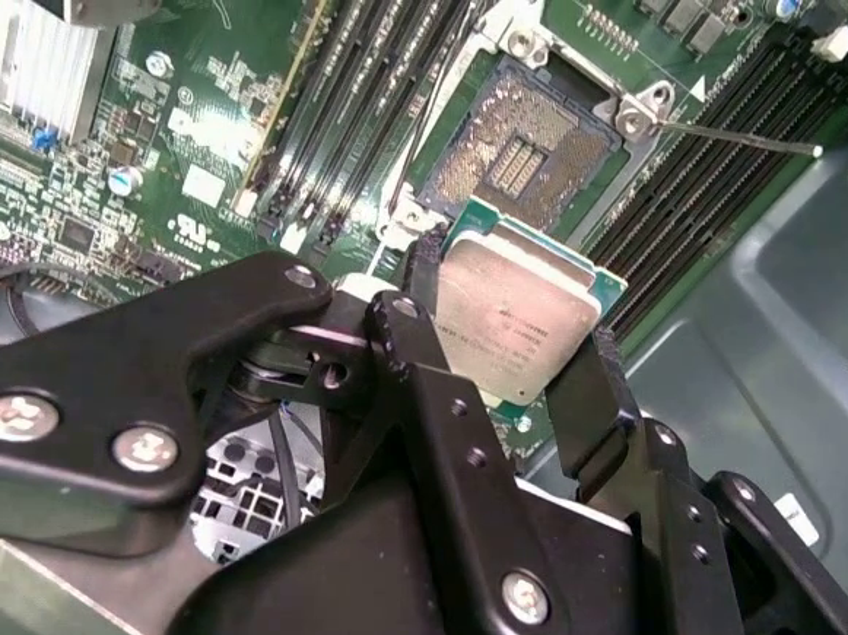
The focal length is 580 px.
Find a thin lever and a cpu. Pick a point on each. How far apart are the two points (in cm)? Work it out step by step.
Thin lever: at (730, 136), depth ≈ 16.2 cm
Cpu: at (514, 314), depth ≈ 14.6 cm
Gap in the image plane ≈ 8.1 cm
Depth gap = 16.2 - 14.6 = 1.6 cm
Distance = sqrt(gap in the image plane^2 + depth gap^2) = sqrt(8.1^2 + 1.6^2) = 8.3 cm
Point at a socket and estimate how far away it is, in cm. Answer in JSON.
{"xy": [533, 145], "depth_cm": 20.5}
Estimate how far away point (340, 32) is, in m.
0.183
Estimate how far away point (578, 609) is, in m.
0.074
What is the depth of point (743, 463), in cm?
17.9
